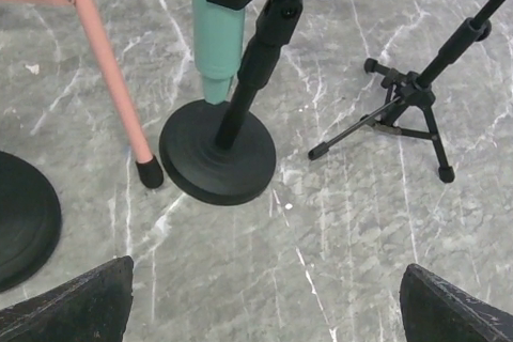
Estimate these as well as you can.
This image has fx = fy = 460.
Distance from the fingertips to the tripod seen at (x=409, y=92): 35.9cm.
